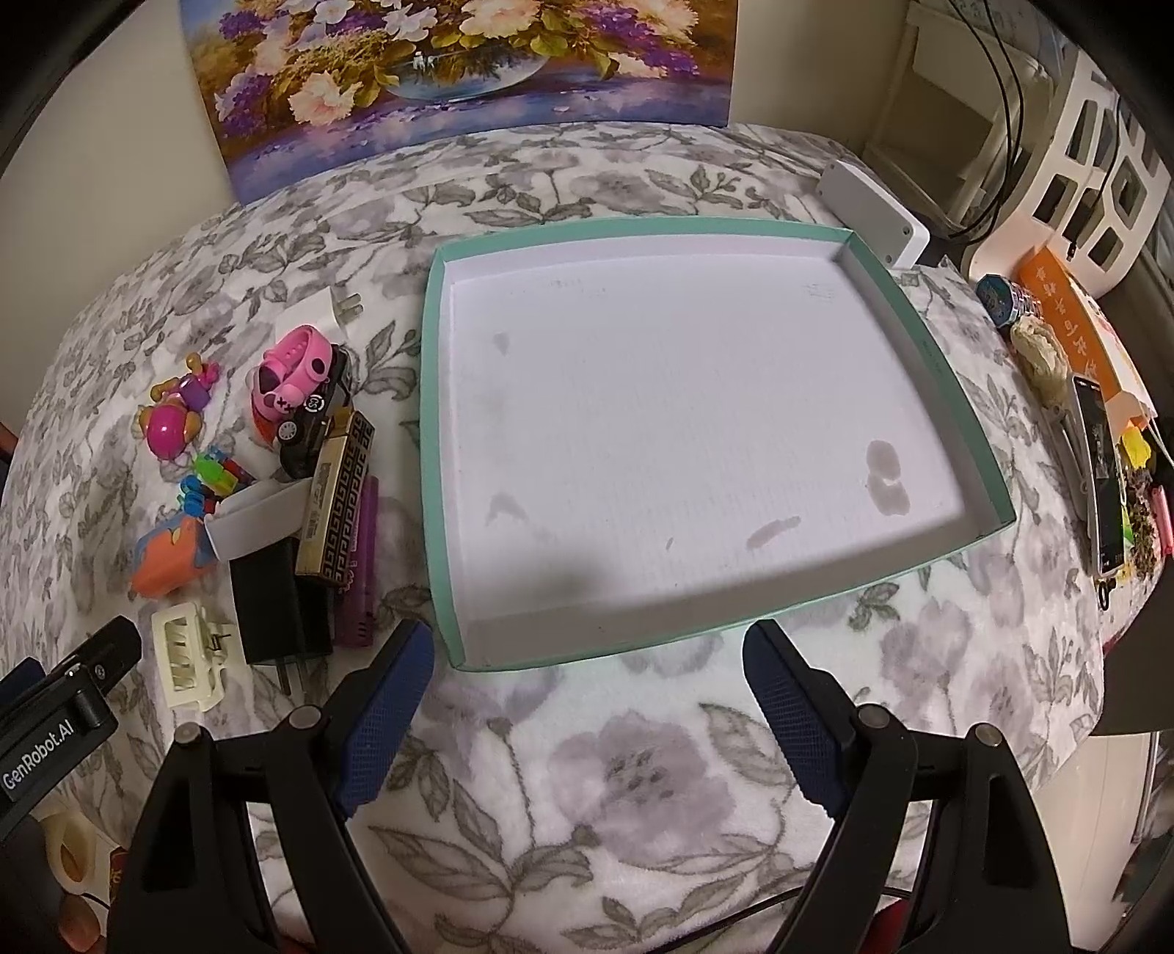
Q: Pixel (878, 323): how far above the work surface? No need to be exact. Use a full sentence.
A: Pixel (878, 323) is 0 centimetres above the work surface.
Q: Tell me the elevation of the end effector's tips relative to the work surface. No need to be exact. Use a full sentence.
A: The fingertips are 5 centimetres off the work surface.
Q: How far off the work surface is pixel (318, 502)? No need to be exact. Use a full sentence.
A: Measured up from the work surface, pixel (318, 502) is at 3 centimetres.
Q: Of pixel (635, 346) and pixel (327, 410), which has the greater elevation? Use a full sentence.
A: The one that's higher is pixel (327, 410).
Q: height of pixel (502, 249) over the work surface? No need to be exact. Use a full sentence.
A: Relative to the work surface, the height of pixel (502, 249) is 2 centimetres.
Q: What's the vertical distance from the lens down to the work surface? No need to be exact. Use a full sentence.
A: The camera is 18 centimetres above the work surface.
